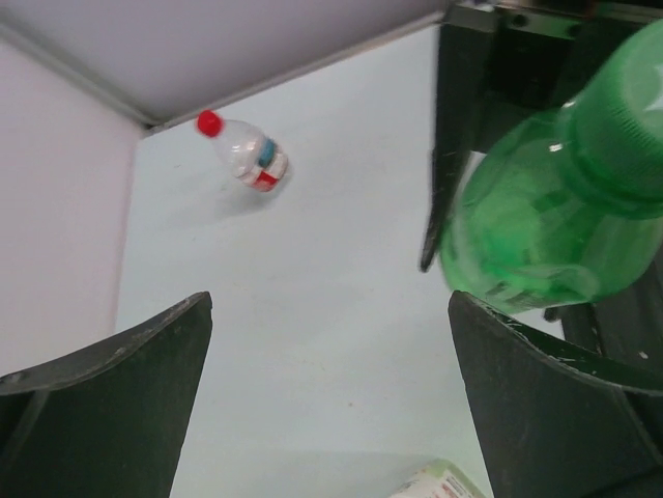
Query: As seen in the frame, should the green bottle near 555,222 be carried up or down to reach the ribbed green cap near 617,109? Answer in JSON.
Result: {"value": "up"}
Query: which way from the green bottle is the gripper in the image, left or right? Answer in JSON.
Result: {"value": "left"}
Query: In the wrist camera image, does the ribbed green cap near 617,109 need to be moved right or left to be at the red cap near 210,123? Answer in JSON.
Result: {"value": "left"}
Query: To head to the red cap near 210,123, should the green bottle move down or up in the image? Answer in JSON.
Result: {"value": "up"}
